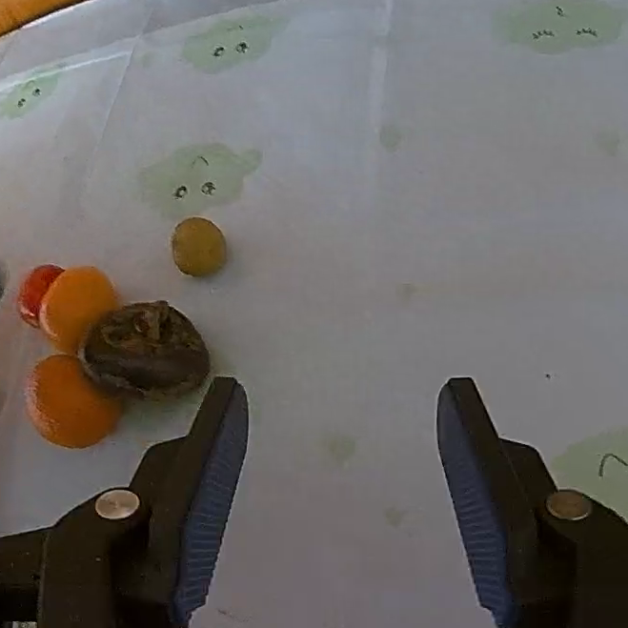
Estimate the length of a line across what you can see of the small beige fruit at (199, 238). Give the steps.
Actual size ≈ 2.4 cm
Edges: (199, 217), (199, 276)
Size in pixels = 276 − 217 = 59 px
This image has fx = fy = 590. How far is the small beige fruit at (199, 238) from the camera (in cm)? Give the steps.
Depth = focal length × actual size ÷ size in pixels = 590 × 2.4 ÷ 59 = 24.0 cm
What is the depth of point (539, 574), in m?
0.069
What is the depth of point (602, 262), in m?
0.196
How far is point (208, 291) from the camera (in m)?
0.241
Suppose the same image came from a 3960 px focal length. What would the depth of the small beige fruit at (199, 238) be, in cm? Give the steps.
Depth = focal length × actual size ÷ size in pixels = 3960 × 2.4 ÷ 59 = 161.1 cm
